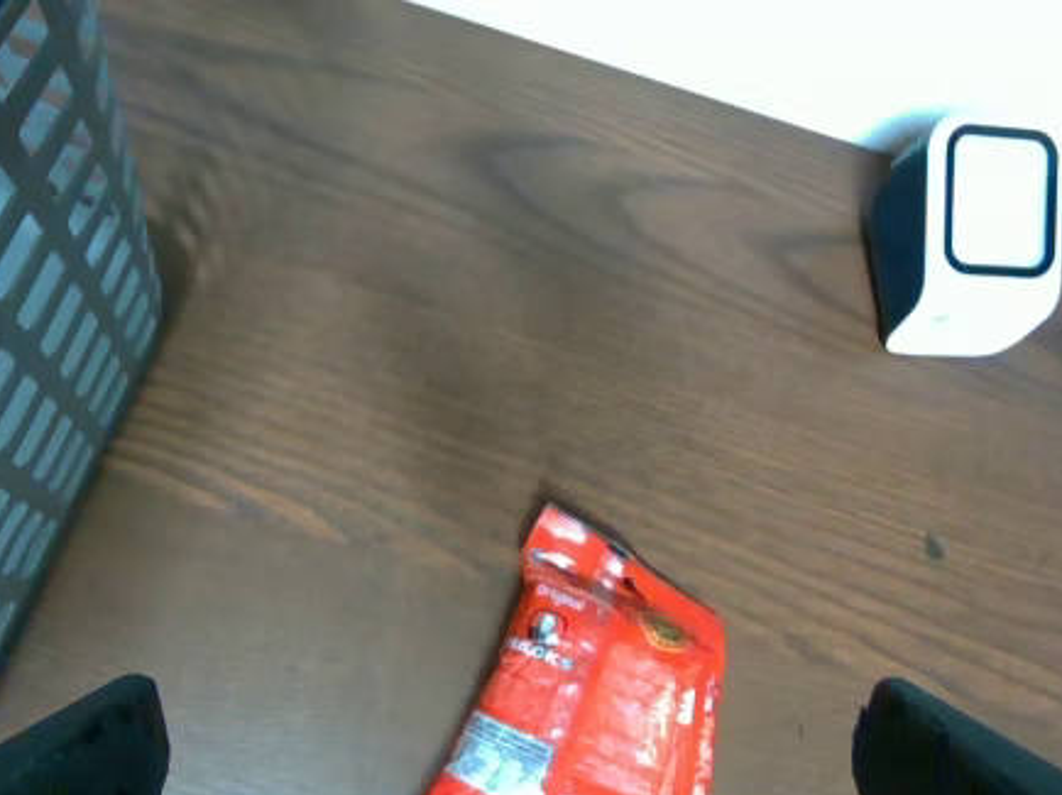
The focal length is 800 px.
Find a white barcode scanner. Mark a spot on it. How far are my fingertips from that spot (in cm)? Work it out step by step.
Where the fingertips would meet: pixel (497, 722), depth ≈ 9.5 cm
White barcode scanner: pixel (965, 223), depth ≈ 44.6 cm
Ahead = object depth − fingertip depth = 44.6 − 9.5 = 35.1 cm
Right of the fingertips ≈ 26.1 cm
Down from the fingertips ≈ -15.6 cm
Distance = √(ahead² + right² + down²) = √(35.1² + 26.1² + (-15.6)²) = 46.4 cm
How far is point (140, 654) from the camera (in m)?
0.381
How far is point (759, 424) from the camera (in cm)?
47.0
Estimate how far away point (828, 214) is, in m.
0.526
